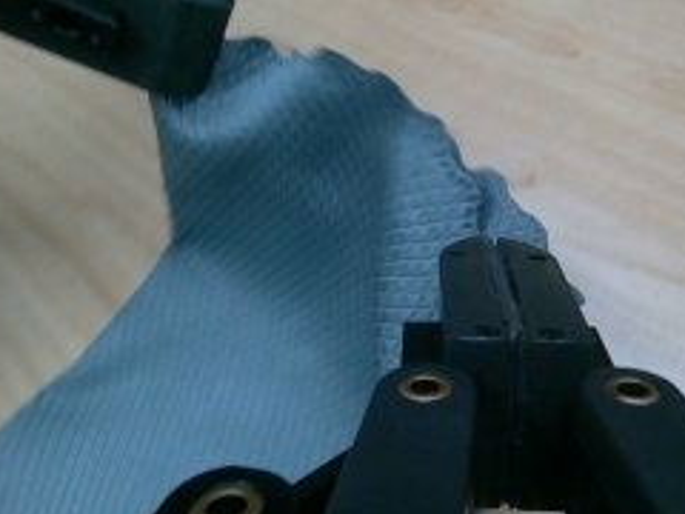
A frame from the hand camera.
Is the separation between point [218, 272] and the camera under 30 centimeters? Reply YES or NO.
YES.
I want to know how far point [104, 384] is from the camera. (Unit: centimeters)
Roughly 18.6 centimeters.
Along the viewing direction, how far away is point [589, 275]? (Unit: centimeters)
Roughly 16.9 centimeters.
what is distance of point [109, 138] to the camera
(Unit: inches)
Roughly 9.7 inches.
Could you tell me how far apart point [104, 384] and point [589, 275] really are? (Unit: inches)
Roughly 5.5 inches.
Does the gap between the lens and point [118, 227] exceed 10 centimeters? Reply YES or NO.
YES.
